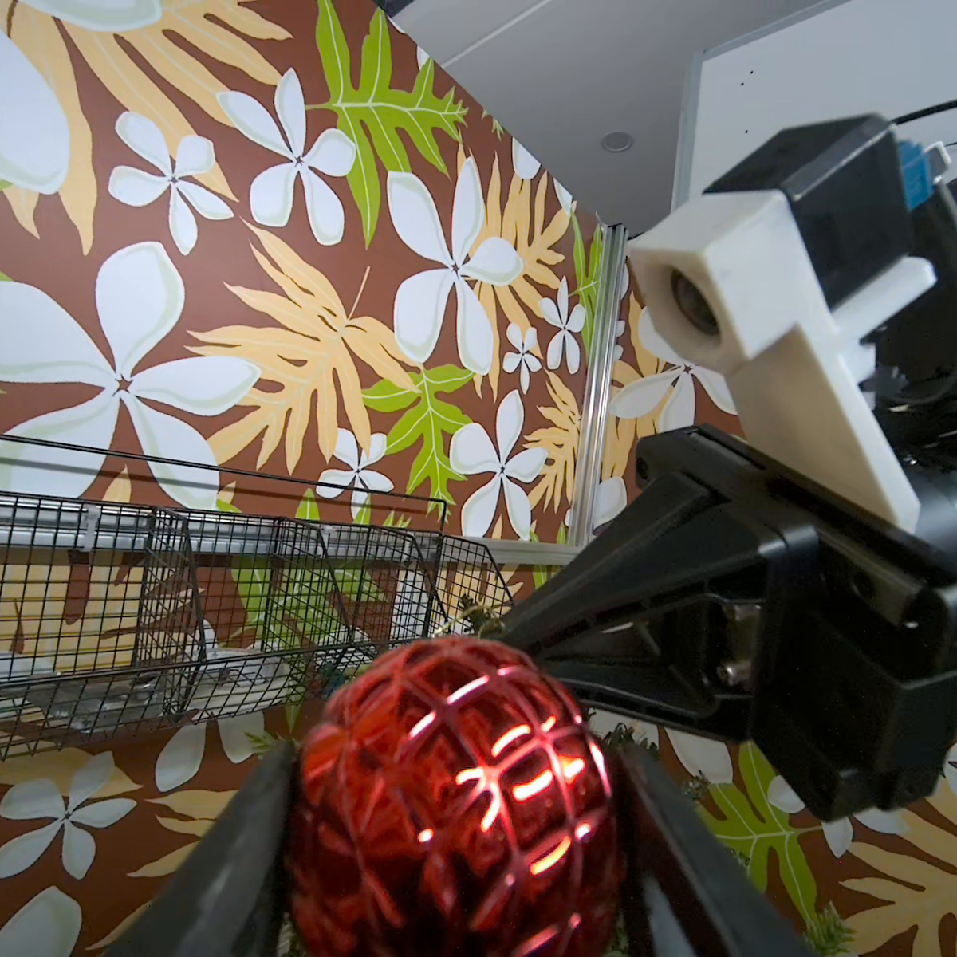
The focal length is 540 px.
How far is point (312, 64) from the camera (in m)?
0.535
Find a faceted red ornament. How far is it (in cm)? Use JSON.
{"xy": [453, 845], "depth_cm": 6.6}
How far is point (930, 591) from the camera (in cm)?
11.3
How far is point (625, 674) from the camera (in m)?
0.157
